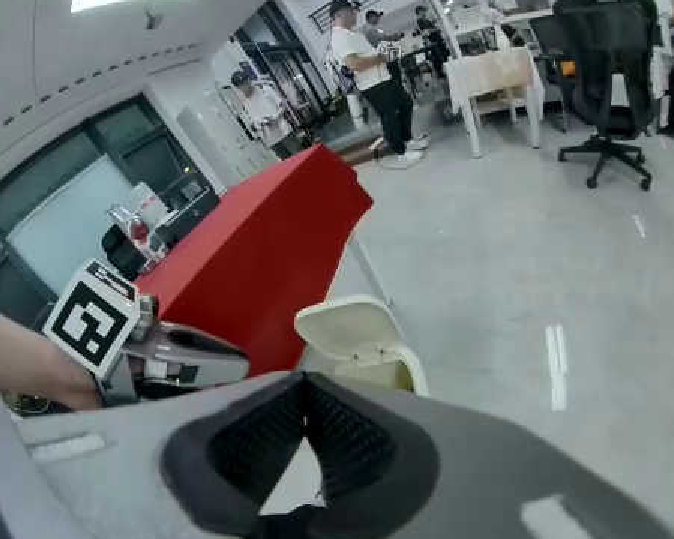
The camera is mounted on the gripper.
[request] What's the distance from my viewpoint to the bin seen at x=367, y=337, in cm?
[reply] Around 48.5 cm.
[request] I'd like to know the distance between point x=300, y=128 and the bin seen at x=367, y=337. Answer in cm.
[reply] Roughly 455.3 cm in a straight line.
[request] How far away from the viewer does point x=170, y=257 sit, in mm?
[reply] I'd estimate 565 mm.
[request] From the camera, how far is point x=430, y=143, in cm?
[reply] It's roughly 223.7 cm from the lens.
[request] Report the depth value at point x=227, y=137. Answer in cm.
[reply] Estimated at 254.5 cm.
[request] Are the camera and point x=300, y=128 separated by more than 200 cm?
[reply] Yep
